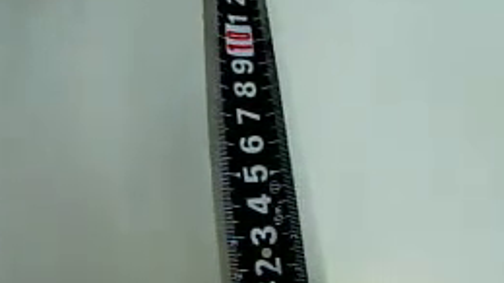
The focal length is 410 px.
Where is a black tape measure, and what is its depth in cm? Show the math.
Pixel: (254, 181)
Edge pixels: (212, 112), (279, 103)
Size in the image = √((279 − 212)² + (112 − 103)²) = 68 px
Real size ≈ 2.2 cm
Distance = focal length × real size ÷ size in the image = 410 × 2.2 ÷ 68 = 13.3 cm
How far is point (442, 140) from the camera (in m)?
0.144
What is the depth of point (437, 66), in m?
0.154
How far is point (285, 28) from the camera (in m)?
0.160
